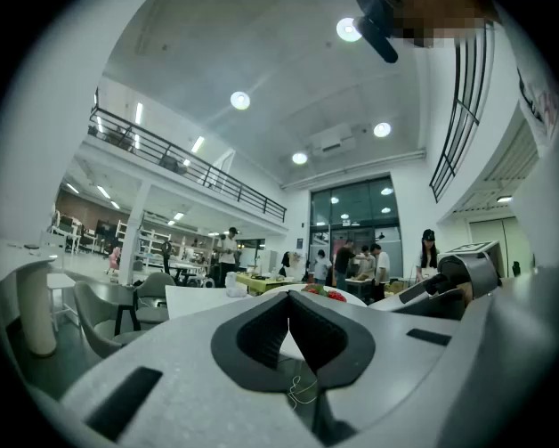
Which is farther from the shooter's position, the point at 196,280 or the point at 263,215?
the point at 263,215

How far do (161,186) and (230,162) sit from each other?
9.298 feet

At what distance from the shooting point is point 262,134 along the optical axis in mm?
5012

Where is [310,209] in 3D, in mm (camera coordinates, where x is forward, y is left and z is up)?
(6558, -1523, 711)

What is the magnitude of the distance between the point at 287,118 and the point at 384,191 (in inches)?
192.56

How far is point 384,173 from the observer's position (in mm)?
4576

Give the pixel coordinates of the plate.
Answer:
(351,298)

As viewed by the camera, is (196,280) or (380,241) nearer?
(196,280)

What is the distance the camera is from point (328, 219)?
234.58 inches

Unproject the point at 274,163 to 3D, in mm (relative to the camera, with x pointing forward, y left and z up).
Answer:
(6524, 259, 3086)

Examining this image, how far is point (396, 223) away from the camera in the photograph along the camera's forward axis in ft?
13.458

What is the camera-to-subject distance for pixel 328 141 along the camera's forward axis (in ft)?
13.733

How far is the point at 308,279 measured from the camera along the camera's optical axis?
520.6cm

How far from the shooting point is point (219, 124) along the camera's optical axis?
415.5 cm

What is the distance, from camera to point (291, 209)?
703.1 centimetres

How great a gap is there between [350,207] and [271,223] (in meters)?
3.566

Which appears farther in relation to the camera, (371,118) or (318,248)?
(318,248)

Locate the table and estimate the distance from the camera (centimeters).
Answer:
(204, 300), 85.1 centimeters

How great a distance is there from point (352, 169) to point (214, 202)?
561.3 cm
